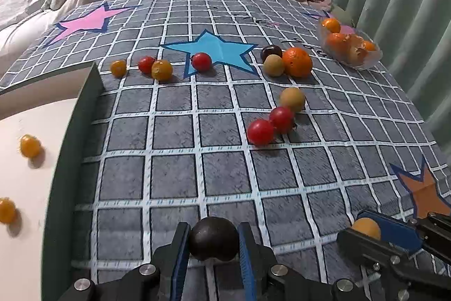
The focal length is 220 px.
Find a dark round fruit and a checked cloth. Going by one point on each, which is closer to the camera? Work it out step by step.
Dark round fruit: at (214, 239), depth ≈ 10.7 cm
Checked cloth: at (177, 150), depth ≈ 17.0 cm
Depths: 10.7 < 17.0
Answer: dark round fruit
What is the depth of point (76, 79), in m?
0.186
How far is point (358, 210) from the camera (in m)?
0.153
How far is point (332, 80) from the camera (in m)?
0.245
